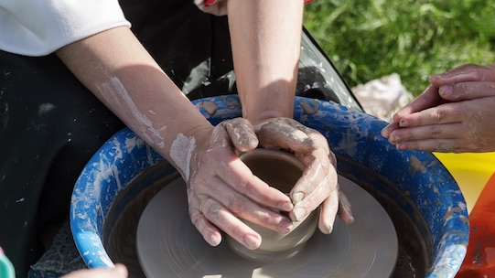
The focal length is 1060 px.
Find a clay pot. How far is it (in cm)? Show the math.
Pixel: (284, 182)
Edge pixels: (275, 150), (276, 261)
Apparent size = √((276 - 275)² + (261 - 150)²) = 111 px
Real size ≈ 12.8 cm
Distance from the camera = focal length × real size / apparent size = 1060 × 12.8 / 111 = 122.2 cm
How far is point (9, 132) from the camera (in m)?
1.238
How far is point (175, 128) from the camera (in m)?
1.232
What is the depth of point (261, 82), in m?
1.300
